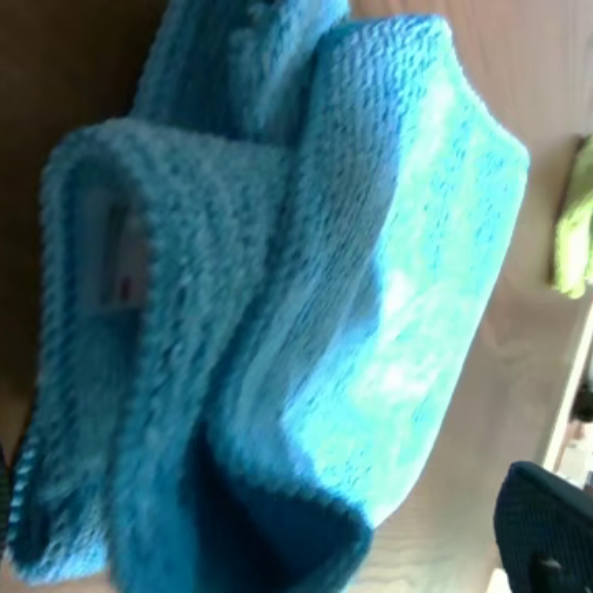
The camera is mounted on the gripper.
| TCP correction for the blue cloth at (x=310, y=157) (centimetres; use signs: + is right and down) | 1, -5 |
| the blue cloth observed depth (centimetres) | 9 |
